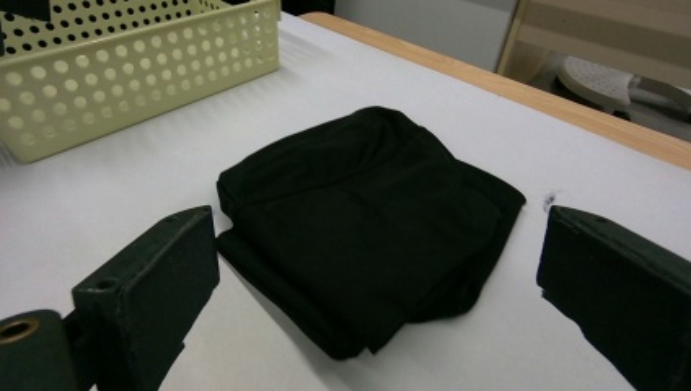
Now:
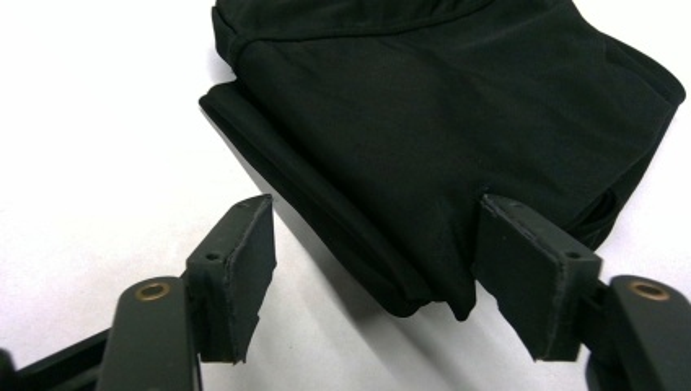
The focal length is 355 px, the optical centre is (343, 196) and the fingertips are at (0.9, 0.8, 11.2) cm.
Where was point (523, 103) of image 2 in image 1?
[411, 223]
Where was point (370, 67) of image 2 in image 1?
[317, 211]
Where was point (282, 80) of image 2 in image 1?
[265, 231]
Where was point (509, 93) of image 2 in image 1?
[403, 217]
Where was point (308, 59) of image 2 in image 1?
[279, 212]
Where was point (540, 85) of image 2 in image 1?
[421, 209]
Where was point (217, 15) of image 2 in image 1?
[221, 189]
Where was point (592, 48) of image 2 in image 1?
[455, 180]
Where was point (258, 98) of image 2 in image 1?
[249, 240]
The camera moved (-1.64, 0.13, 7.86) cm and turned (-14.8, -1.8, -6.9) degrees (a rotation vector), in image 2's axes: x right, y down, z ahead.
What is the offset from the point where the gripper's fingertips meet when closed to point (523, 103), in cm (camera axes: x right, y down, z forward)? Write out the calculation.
Same point in image 1: (411, 223)
Lens distortion: small
Without the rotation = (411, 223) rotated by (14.8, 1.8, 6.9) degrees = (425, 140)
Parallax in x = 425 - 523 = -98 px
Pixels from centre = 425 - 343 = 82 px
Depth = (focal length * move right - pixels from centre * move ahead) / parallax = (355 * (-1.64) - 82 * 7.86) / (-98) = (-582.2 - 644.52) / (-98) = -1226.72 / (-98) = 12.5 cm
Right of the camera = (x - centre x) * depth / focal length = (523 - 343) * 12.5 / 355 = 6.3 cm
Down from the camera = (y - centre y) * depth / focal length = (103 - 196) * 12.5 / 355 = -3.3 cm
From the fingertips = (right, down, depth) - fingertips = (6.3, -3.3, 12.5) - (0.9, 0.8, 11.2) = (5.4, -4.1, 1.3) cm
Between the fingers? no
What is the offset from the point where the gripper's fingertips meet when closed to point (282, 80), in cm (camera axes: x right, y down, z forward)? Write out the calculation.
Same point in image 1: (265, 231)
Lens distortion: small
Without the rotation = (265, 231) rotated by (14.8, 1.8, 6.9) degrees = (278, 130)
Parallax in y = 130 - 80 = 50 px
Pixels from centre = 130 - 196 = -66 px
Depth = (focal length * move down - pixels from centre * move ahead) / parallax = (355 * 0.13 - (-66) * 7.86) / 50 = (46.15 - (-518.76)) / 50 = 564.91 / 50 = 11.3 cm
Right of the camera = (x - centre x) * depth / focal length = (282 - 343) * 11.3 / 355 = -1.9 cm
Down from the camera = (y - centre y) * depth / focal length = (80 - 196) * 11.3 / 355 = -3.7 cm
From the fingertips = (right, down, depth) - fingertips = (-1.9, -3.7, 11.3) - (0.9, 0.8, 11.2) = (-2.8, -4.5, 0.1) cm
Between the fingers? no
